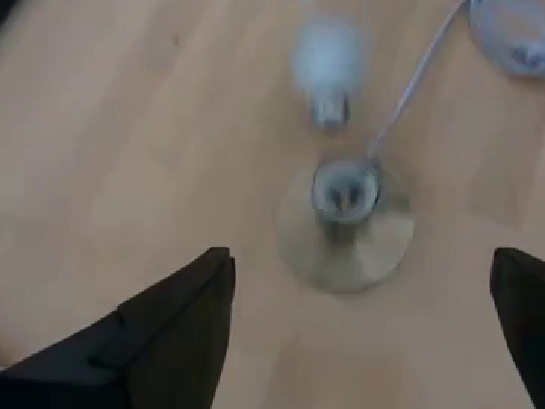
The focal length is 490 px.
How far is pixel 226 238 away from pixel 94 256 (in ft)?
0.308

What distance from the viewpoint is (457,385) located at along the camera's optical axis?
0.304m

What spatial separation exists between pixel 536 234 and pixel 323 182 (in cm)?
16.5

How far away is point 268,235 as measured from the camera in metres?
0.352

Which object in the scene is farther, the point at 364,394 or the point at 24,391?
the point at 364,394

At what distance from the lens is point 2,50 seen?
17.12 inches

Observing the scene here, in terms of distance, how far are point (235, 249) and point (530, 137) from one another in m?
0.237

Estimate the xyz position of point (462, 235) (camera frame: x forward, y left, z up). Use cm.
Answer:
(33.7, -13.5, -2.2)

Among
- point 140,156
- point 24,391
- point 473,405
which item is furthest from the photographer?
point 140,156

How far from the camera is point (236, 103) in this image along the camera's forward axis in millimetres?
393

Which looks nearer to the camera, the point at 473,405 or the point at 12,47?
the point at 473,405

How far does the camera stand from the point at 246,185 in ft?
1.205

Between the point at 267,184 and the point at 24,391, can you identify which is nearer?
the point at 24,391

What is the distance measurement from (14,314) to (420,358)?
0.273 m

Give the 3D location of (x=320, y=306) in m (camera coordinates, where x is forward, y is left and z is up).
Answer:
(0.331, -0.033, -0.068)

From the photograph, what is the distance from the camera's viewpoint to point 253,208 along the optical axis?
1.183ft

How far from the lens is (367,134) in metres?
0.371

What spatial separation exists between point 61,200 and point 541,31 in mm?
404

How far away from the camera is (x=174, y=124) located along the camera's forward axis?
1.287ft

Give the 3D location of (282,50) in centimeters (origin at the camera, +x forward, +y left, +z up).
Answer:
(40.5, -0.9, 12.8)

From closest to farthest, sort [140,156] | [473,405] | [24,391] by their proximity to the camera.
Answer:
1. [24,391]
2. [473,405]
3. [140,156]

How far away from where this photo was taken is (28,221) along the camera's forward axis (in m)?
0.375

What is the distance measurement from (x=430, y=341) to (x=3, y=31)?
1.424 ft
